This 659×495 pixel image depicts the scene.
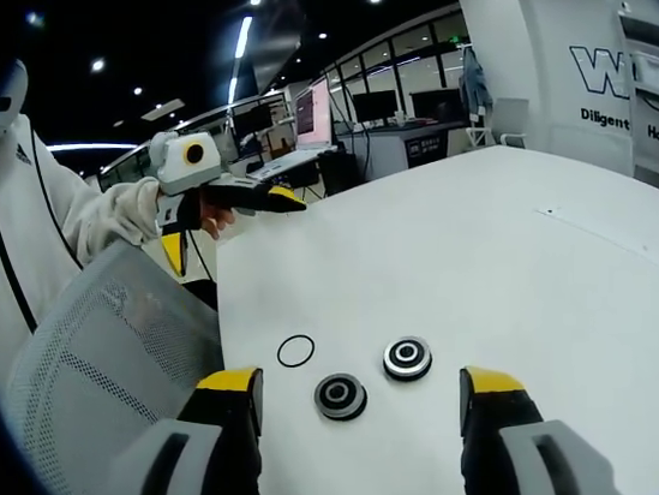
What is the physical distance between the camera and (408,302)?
0.278m

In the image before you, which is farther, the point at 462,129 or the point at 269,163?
the point at 462,129

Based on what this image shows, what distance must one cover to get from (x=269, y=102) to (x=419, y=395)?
5.672m

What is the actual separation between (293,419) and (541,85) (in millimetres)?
2542

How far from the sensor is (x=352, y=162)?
263.0 cm

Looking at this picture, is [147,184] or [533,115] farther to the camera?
[533,115]

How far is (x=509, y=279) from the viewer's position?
252 millimetres

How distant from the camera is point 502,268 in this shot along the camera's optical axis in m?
0.273

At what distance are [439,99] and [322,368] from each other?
336.2cm

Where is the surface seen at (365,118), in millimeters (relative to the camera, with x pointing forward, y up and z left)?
(2492, 1403, -364)

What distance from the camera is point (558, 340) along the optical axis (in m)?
0.158

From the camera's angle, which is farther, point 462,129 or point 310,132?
point 462,129

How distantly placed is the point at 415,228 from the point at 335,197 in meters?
0.308

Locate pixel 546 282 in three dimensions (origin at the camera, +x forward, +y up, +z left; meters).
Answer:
(0.222, -0.042, -0.260)

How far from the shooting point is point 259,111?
3.435m

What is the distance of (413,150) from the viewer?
6.829 ft

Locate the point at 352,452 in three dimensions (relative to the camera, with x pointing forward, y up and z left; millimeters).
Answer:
(148, -157, -13)

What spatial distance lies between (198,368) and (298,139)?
933 millimetres

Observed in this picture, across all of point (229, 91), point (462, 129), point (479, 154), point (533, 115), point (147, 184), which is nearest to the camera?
point (147, 184)

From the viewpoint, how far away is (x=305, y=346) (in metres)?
0.263

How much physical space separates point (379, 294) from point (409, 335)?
7.6 centimetres

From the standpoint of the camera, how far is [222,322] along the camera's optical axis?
13.18 inches

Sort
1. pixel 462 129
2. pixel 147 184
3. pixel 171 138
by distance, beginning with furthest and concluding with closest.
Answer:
pixel 462 129
pixel 147 184
pixel 171 138
